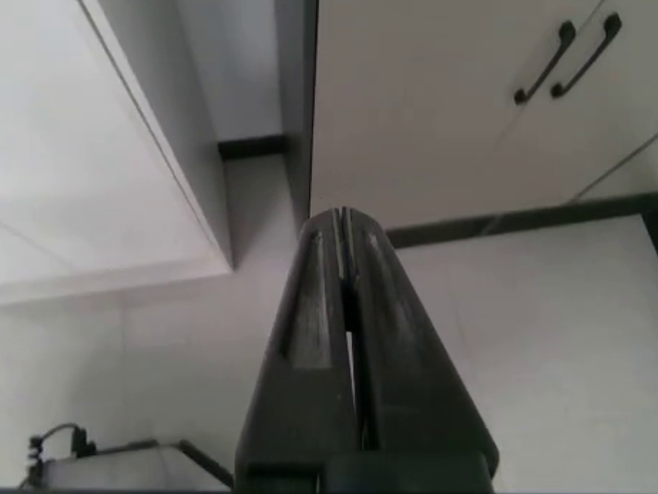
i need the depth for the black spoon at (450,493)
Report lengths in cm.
Not visible
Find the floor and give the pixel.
(539,365)
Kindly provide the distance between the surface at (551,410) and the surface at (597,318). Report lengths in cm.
27.1 cm
